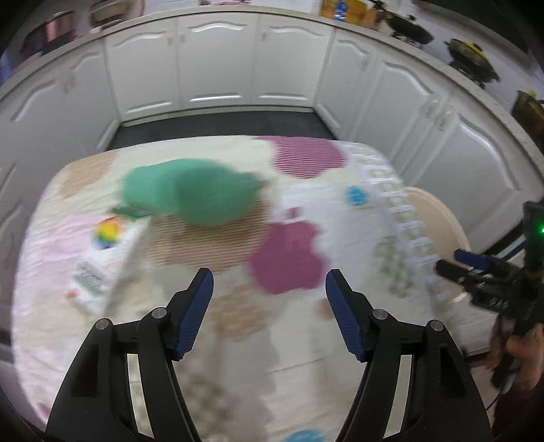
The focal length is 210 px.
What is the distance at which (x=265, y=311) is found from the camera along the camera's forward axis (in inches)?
6.44

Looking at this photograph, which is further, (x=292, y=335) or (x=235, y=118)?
(x=235, y=118)

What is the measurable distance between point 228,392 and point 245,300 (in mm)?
81

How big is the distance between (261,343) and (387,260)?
0.156 meters

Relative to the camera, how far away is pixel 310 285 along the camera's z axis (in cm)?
18.1

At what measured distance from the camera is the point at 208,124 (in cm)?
116.5

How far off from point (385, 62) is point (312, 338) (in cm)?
104.8

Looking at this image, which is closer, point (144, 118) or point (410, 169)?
point (410, 169)

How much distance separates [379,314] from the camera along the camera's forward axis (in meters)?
0.072

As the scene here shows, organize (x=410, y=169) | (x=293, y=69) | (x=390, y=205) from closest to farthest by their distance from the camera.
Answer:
(x=390, y=205) < (x=410, y=169) < (x=293, y=69)

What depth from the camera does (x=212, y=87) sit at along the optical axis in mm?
1085

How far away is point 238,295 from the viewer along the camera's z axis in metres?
0.169

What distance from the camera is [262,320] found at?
0.159 metres

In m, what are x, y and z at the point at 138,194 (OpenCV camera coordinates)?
(-0.110, -0.024, 0.151)

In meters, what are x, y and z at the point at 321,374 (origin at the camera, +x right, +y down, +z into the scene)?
(0.043, 0.126, 0.137)

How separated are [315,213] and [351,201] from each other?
54 mm

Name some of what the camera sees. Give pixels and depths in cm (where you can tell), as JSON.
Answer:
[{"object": "counter", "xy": [436, 61]}, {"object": "white carton", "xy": [105, 258], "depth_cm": 13.9}, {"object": "patterned tablecloth", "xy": [289, 211], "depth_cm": 22.2}]

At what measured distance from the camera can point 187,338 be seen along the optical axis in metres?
0.070
